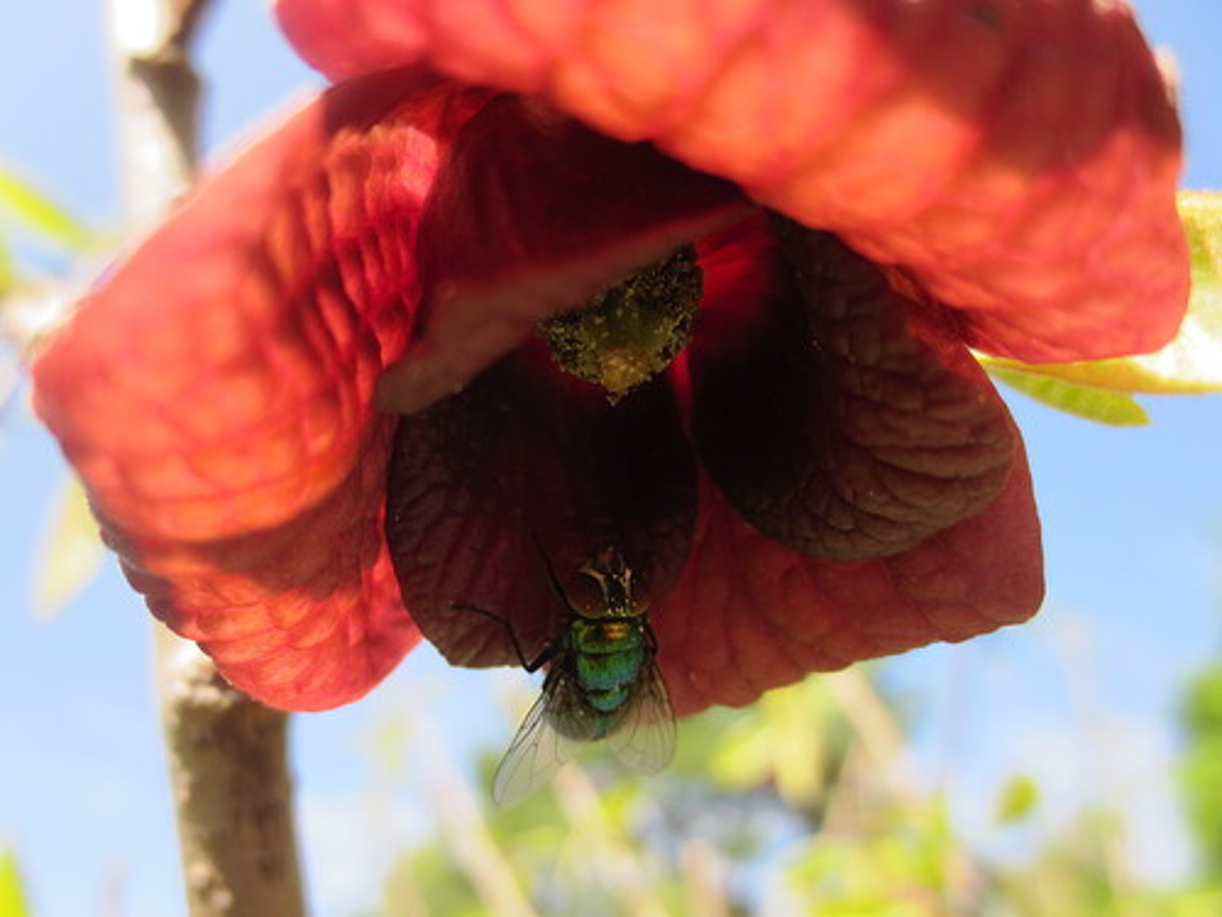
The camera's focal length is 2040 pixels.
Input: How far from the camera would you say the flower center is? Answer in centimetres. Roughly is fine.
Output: 7
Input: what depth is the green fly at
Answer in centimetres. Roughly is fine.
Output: 8
